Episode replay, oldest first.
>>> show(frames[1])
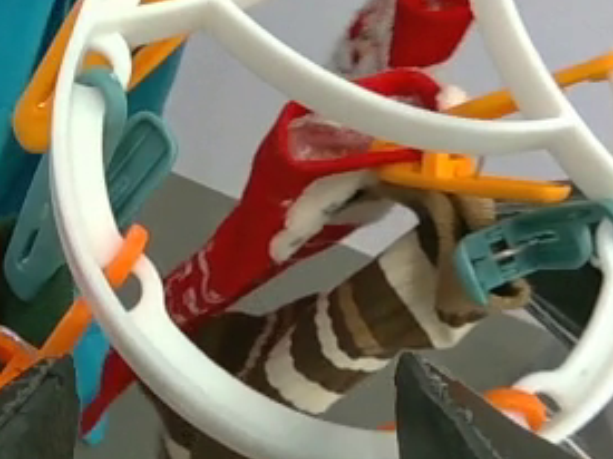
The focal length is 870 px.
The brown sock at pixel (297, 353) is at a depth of 28.7 cm.
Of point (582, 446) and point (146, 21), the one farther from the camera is point (582, 446).
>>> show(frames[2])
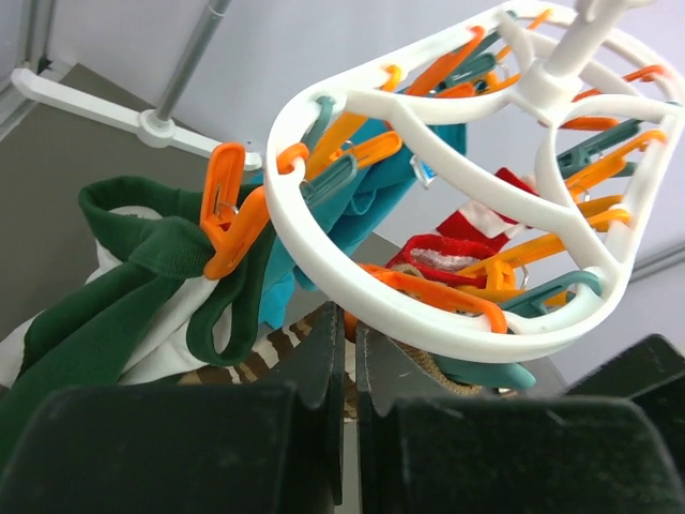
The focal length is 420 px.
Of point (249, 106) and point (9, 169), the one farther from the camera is point (249, 106).
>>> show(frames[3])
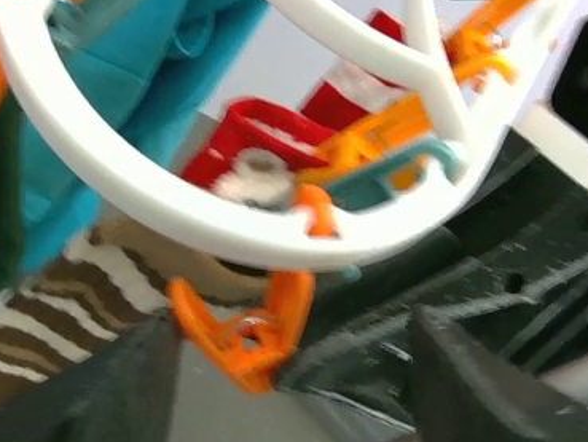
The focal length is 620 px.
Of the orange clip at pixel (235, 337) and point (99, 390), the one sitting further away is the orange clip at pixel (235, 337).
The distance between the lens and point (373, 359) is 18.7 cm.
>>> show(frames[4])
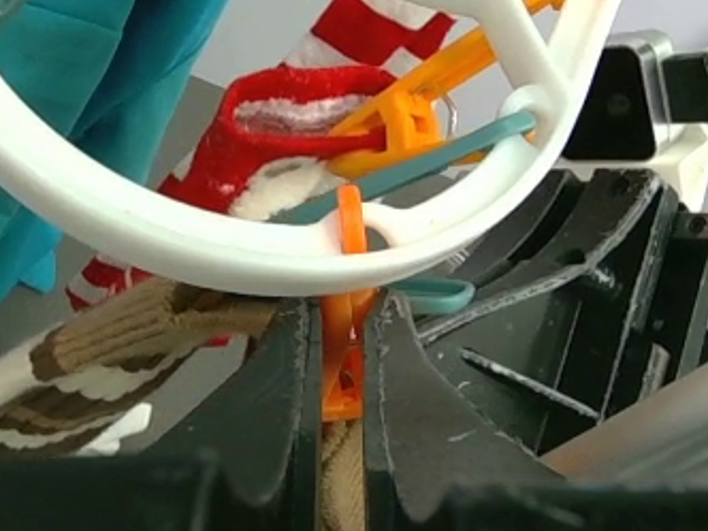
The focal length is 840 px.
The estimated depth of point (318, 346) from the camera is 11.9 cm.
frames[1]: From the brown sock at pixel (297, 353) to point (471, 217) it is 7.7 cm.
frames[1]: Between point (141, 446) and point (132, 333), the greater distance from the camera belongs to point (141, 446).
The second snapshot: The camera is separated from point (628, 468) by 3.0 cm.
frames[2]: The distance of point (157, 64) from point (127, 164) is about 17.2 cm.
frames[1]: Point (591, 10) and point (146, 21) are 69.5 cm apart.
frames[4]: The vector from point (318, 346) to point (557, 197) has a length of 17.1 cm.
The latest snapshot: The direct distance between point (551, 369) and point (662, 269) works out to 5.0 cm.
